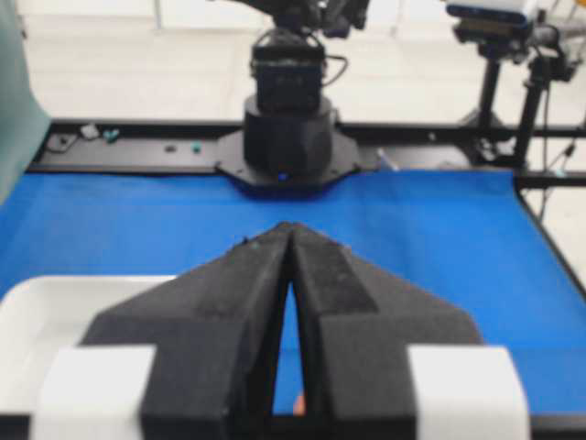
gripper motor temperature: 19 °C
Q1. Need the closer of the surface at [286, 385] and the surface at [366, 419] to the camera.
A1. The surface at [366, 419]

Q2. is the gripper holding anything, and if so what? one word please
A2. nothing

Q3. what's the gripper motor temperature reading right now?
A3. it's reading 19 °c.

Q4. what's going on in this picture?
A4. a gripper's dark fingers point out over a blue work surface with a white bin on the left and black robot hardware mounted along the far edge.

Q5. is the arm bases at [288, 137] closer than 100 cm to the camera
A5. Yes

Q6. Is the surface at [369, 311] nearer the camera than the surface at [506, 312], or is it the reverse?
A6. The surface at [369, 311]

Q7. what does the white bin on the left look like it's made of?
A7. it looks like plastic.

